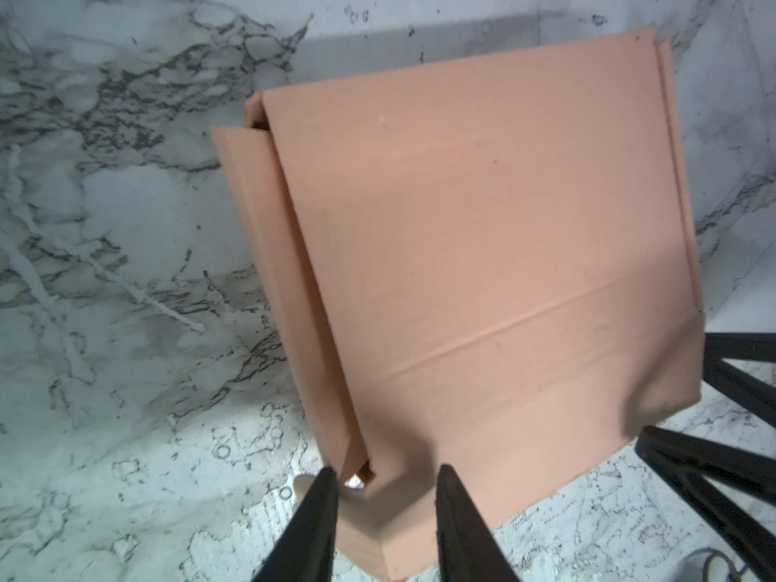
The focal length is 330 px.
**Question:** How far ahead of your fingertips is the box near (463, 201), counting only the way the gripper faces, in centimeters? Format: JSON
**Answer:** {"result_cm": 4.0}

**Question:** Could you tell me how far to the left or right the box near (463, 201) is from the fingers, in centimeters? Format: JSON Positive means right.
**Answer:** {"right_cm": 2.5}

